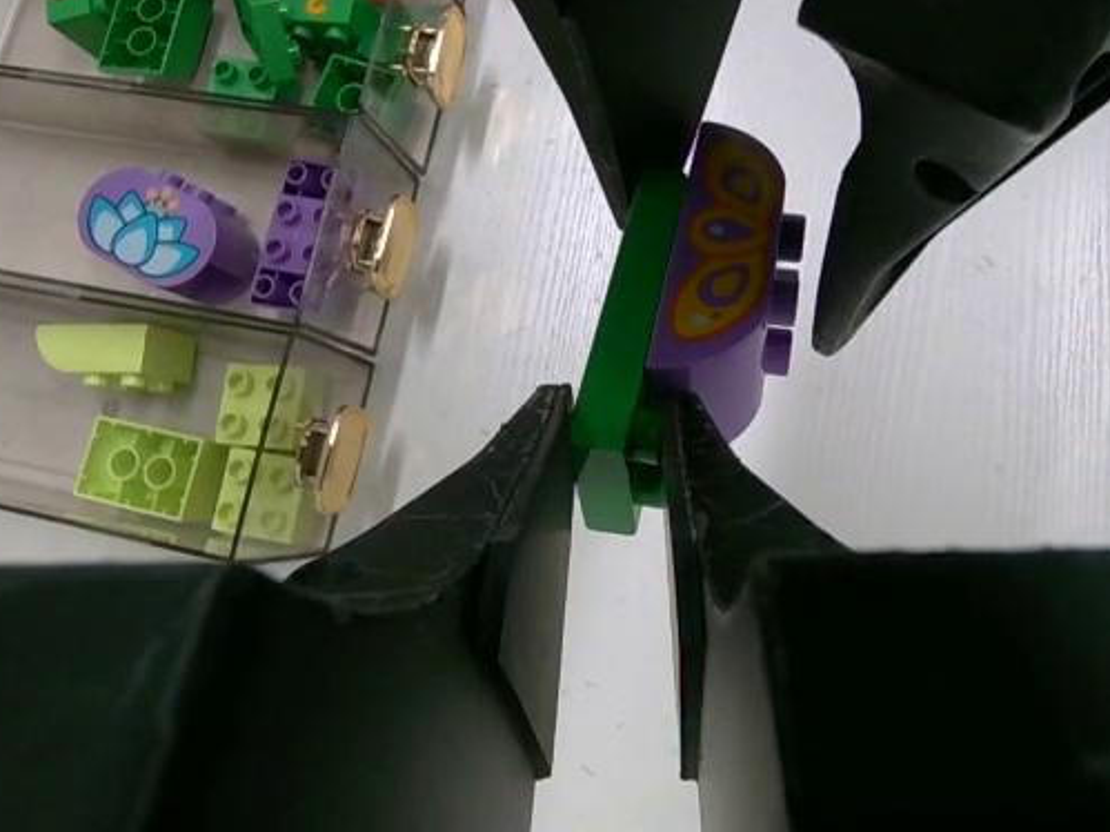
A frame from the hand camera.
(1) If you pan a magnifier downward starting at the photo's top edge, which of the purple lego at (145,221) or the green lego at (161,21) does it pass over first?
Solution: The green lego.
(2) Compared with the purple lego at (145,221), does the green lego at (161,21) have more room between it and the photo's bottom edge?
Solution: Yes.
